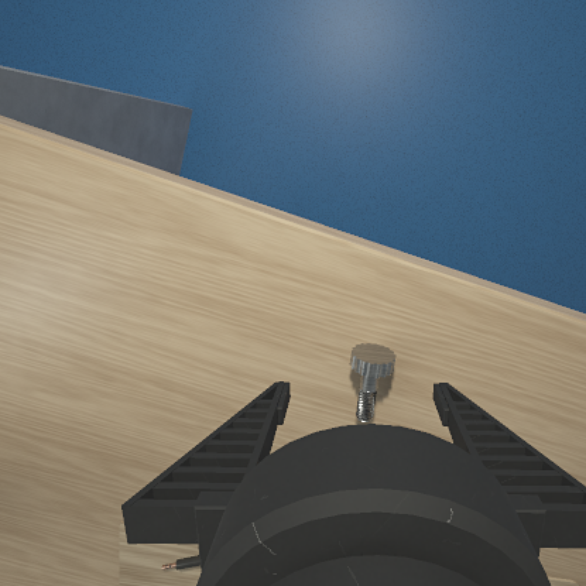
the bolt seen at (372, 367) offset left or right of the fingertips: 8 mm to the right.
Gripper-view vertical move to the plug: Down.
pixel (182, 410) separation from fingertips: 179 mm.
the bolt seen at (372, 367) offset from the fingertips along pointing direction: 71 mm.
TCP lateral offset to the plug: 139 mm to the left.
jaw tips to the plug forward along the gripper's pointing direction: 103 mm.
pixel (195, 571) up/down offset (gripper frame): 230 mm down.
